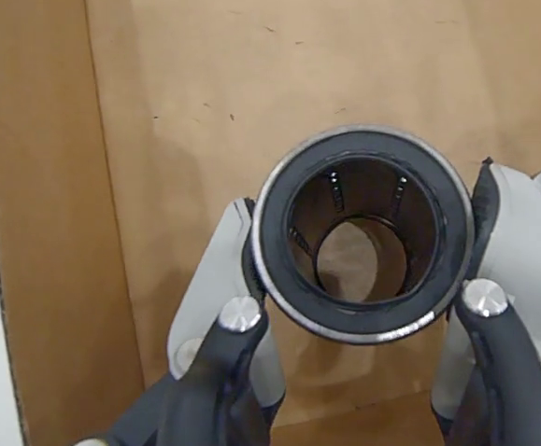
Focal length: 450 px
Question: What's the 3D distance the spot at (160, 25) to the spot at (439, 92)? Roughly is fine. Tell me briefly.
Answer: ~0.12 m

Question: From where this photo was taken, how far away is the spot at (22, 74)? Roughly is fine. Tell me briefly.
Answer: Approximately 0.15 m.

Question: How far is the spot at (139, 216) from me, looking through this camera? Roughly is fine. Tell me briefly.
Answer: The camera is 0.19 m from the spot at (139, 216).

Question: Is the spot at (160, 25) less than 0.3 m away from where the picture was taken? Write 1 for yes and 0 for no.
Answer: 1

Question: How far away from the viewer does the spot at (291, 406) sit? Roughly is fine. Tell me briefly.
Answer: Looks like 0.17 m.

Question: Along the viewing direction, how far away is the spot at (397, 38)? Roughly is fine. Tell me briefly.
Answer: Close to 0.18 m.

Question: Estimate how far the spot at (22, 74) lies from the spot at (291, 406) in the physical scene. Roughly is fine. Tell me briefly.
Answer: Close to 0.14 m.

